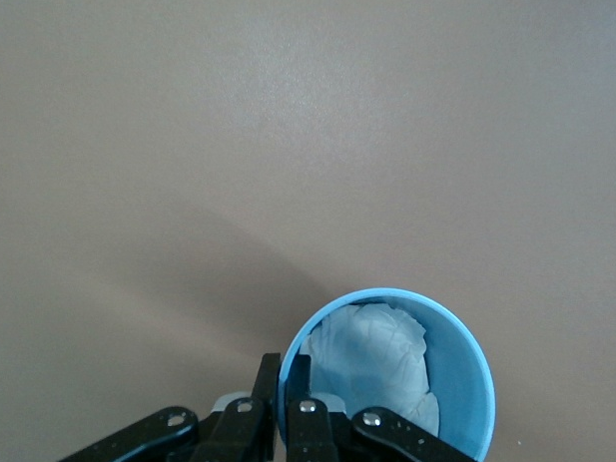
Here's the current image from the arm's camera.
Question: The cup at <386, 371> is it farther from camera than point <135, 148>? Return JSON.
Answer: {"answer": false}

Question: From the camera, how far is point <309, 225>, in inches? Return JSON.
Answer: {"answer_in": 10.1}

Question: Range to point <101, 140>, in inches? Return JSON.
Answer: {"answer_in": 9.9}

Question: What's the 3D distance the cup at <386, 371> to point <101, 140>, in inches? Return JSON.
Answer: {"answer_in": 8.9}

